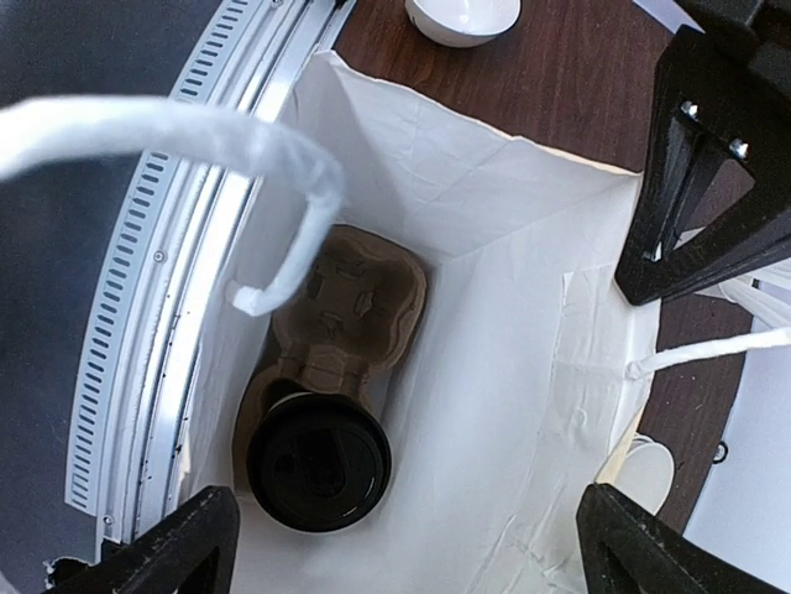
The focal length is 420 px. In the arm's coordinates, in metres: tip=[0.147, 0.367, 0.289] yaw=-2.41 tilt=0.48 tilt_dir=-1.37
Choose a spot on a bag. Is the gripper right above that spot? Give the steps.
Bag: at (520, 384)
Spot straight below the gripper: (329, 362)
Error right in the image ≈ 0.071 m
Error up in the image ≈ 0.013 m, after correcting for the viewing angle (in raw pixels, the point is below the landing spot)
Image right, in the arm's axes = (cos(yaw), sin(yaw)) = (cos(-2.41), sin(-2.41)) = (-0.744, -0.668)
Image up, in the arm's axes = (-sin(yaw), cos(yaw)) = (0.668, -0.744)
Move = error right · image right + error up · image up = 0.071 · (-0.744, -0.668) + 0.013 · (0.668, -0.744) = (-0.044, -0.057) m
Goal = tip + move = (0.147, 0.367) + (-0.044, -0.057) = (0.103, 0.310) m
Length of the move = √((-0.044)² + (-0.057)²) = 0.072 m
Lined up (within 0.02 m)? 0.072 ≥ 0.02, so no
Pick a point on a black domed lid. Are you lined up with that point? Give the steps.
Black domed lid: at (319, 452)
Spot straight below the gripper: (329, 362)
Error right in the image ≈ -0.016 m
Error up in the image ≈ -0.034 m
Image right, in the arm's axes = (cos(yaw), sin(yaw)) = (cos(-2.41), sin(-2.41)) = (-0.744, -0.668)
Image up, in the arm's axes = (-sin(yaw), cos(yaw)) = (0.668, -0.744)
Move = error right · image right + error up · image up = -0.016 · (-0.744, -0.668) + (-0.034) · (0.668, -0.744) = (-0.011, 0.036) m
Goal = tip + move = (0.147, 0.367) + (-0.011, 0.036) = (0.136, 0.403) m
Length of the move = √((-0.011)² + 0.036²) = 0.038 m
Lined up (within 0.02 m)? 0.038 ≥ 0.02, so no
